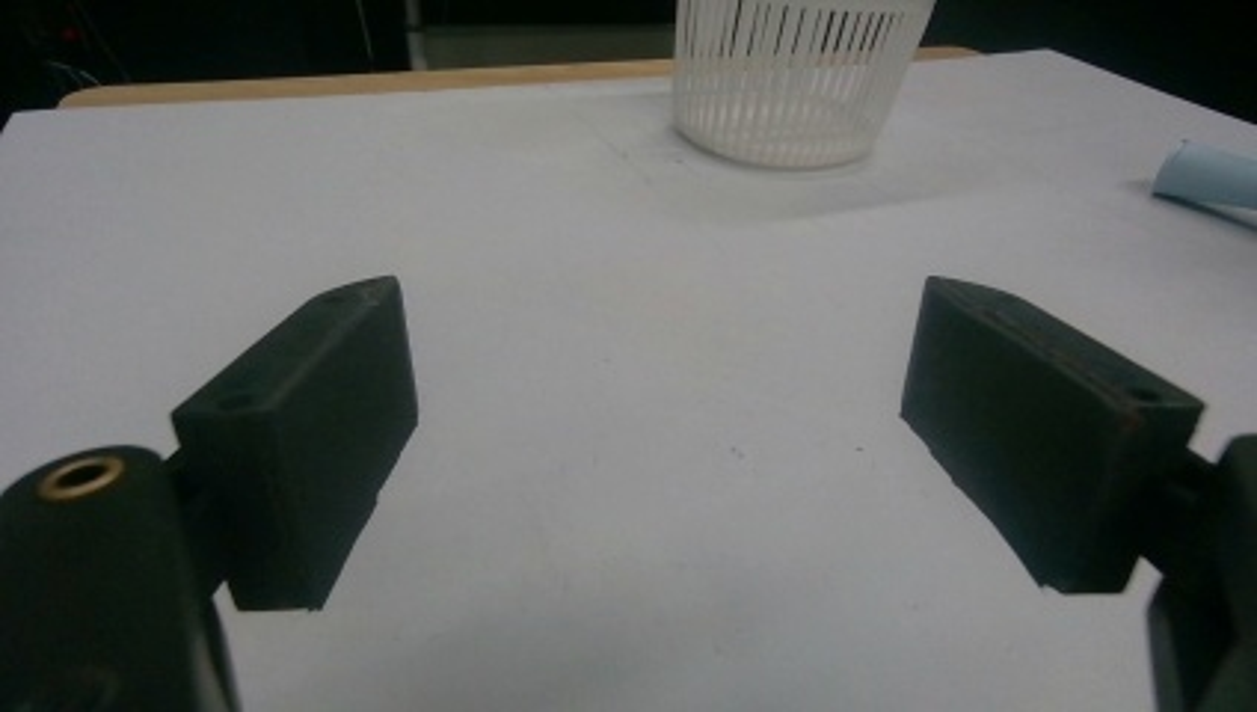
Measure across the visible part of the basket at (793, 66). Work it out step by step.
True size ≈ 12.0 cm
Edges: (674, 84), (899, 84)
Size in pixels = 899 − 674 = 225 px
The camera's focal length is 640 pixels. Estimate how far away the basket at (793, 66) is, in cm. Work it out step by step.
Distance from the camera = focal length × true size / size in pixels = 640 × 12.0 / 225 = 34.1 cm
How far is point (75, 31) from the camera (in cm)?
131.8
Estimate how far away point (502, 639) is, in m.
0.142
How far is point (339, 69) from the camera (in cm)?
142.1
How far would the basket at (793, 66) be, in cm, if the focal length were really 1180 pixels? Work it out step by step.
Distance from the camera = focal length × true size / size in pixels = 1180 × 12.0 / 225 = 62.9 cm
